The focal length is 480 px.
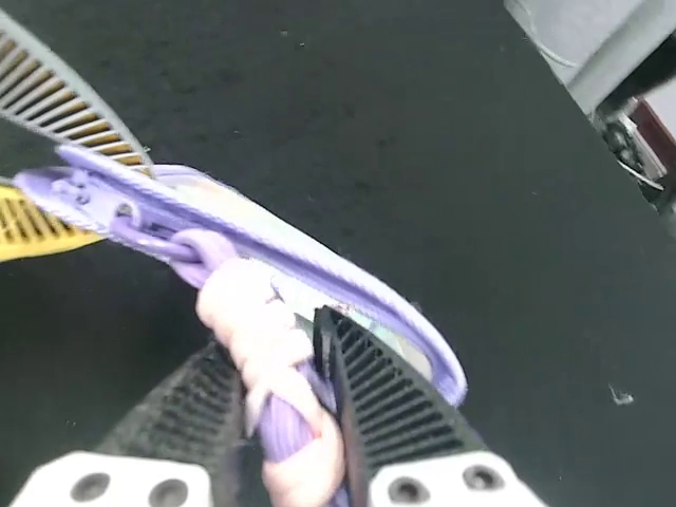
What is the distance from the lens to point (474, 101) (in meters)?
0.424

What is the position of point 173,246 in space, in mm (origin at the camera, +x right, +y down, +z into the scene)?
(-46, 0, 140)

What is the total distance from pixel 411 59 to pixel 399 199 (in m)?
0.132

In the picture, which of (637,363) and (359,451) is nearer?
(359,451)

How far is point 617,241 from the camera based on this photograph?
1.425ft

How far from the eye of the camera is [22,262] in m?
0.276

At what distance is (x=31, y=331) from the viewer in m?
0.268

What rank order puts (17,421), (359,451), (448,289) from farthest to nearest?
(448,289) > (17,421) > (359,451)

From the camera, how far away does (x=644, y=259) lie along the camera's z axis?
0.440m

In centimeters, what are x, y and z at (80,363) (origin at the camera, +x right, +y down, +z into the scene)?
(-14.2, 6.6, 27.2)

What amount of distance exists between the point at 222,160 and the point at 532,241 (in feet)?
0.857

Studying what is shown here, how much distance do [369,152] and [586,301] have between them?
222 millimetres

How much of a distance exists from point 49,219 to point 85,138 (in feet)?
0.093

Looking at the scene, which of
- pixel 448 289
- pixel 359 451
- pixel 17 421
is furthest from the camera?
pixel 448 289

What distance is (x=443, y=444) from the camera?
0.281ft

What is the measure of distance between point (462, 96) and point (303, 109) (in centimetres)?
14.8

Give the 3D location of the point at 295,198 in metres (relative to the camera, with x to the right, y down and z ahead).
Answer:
(-0.026, -0.036, 0.344)

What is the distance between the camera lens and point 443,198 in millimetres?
386

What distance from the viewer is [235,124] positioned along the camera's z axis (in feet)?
1.130

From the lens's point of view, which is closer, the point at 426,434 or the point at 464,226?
the point at 426,434

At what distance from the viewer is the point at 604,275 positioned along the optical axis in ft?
1.375

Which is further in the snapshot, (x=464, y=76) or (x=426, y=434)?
(x=464, y=76)

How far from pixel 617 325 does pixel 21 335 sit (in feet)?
1.437
